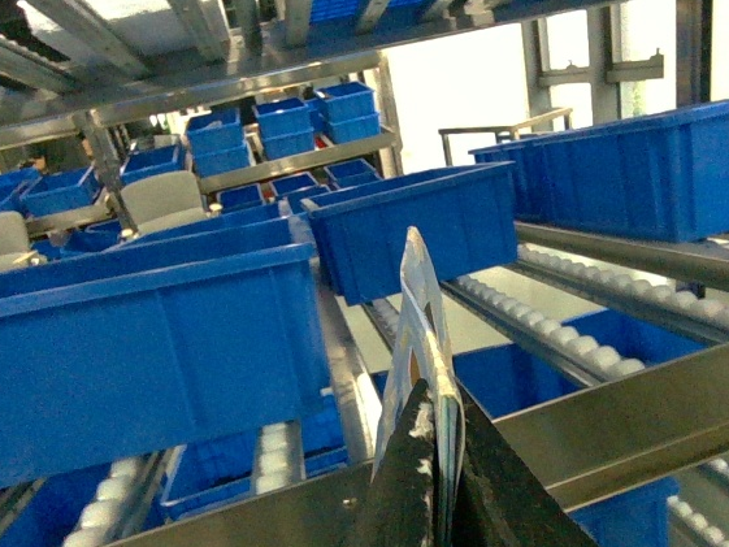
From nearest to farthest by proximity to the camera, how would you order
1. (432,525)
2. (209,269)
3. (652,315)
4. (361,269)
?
(432,525)
(209,269)
(652,315)
(361,269)

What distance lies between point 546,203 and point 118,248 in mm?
755

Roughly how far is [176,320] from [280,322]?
9.6 cm

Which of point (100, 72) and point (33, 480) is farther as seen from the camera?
point (100, 72)

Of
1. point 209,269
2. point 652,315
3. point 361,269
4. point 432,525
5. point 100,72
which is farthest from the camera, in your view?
point 100,72

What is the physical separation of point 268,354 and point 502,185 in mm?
504

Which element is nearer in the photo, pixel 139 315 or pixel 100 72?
pixel 139 315

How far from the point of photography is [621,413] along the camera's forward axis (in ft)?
1.35

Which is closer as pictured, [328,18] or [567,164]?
[567,164]

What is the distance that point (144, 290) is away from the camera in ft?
1.52

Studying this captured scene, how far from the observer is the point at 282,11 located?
0.93 m

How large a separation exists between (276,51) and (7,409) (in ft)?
2.75

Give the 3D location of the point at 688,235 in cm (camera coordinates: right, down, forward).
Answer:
(44.1, -5.2, 69.3)

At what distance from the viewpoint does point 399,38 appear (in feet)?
3.68

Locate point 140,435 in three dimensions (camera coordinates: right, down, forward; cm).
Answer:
(-22.1, 16.1, 52.2)

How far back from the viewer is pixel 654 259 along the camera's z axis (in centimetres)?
72.5

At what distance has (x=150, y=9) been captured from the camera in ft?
2.65

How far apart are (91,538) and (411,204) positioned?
1.914 ft

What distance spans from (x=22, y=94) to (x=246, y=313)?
2.862ft

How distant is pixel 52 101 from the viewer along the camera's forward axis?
105.8cm

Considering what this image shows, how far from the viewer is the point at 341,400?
0.51 metres

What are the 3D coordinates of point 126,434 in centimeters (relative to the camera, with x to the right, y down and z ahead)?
(-23.4, 15.9, 52.2)

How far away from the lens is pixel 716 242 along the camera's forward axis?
2.232 feet
